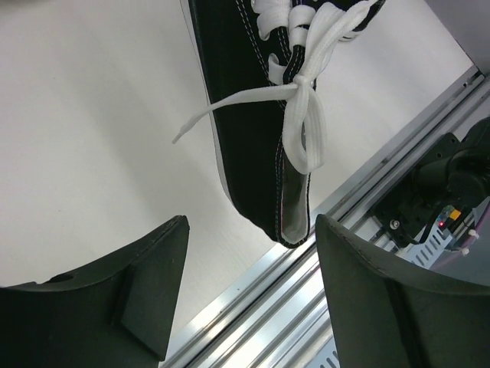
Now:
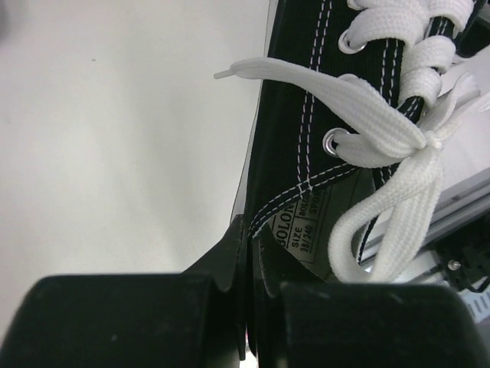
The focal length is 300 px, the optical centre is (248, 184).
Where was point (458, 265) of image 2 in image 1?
[397, 224]
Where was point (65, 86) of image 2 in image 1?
out of view
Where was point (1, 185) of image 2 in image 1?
out of view
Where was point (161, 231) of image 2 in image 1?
hidden
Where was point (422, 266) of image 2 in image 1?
[368, 232]
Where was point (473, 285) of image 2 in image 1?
[415, 238]
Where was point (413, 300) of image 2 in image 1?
on the gripper
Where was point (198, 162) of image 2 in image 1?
[124, 192]
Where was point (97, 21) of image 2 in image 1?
out of view
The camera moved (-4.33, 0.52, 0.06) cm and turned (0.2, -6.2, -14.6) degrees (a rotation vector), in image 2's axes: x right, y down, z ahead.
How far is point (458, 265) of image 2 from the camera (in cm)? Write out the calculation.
In image 1: (397, 224)
Lens distortion: small
Corrected for the turn = (397, 224) rotated by (-0.2, 6.2, 14.6) degrees = (423, 270)
Disparity in x = 423 - 458 = -35 px
Pixels from centre = 423 - 248 = 175 px
Depth = (focal length * move right - pixels from centre * move ahead) / disparity = (300 * (-4.33) - 175 * 0.06) / (-35) = (-1299 - 10.5) / (-35) = -1309.5 / (-35) = 37.4 cm
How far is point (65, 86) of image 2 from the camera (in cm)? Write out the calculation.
In image 1: out of view, so can't triangulate
Depth by eye ≈ 33.1 cm
